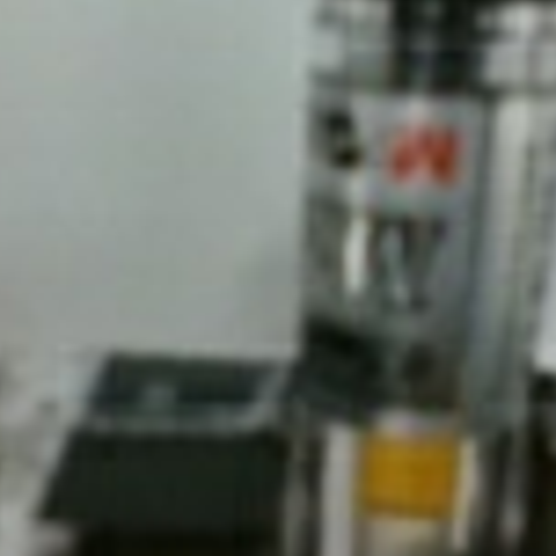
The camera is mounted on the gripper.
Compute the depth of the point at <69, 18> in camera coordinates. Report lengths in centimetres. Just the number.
9.6
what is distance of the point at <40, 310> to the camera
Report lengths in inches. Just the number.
4.2
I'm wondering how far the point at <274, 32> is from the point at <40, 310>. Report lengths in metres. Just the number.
0.035
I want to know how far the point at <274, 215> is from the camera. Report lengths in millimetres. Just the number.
100
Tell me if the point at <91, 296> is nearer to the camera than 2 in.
no
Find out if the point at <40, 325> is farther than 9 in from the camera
no
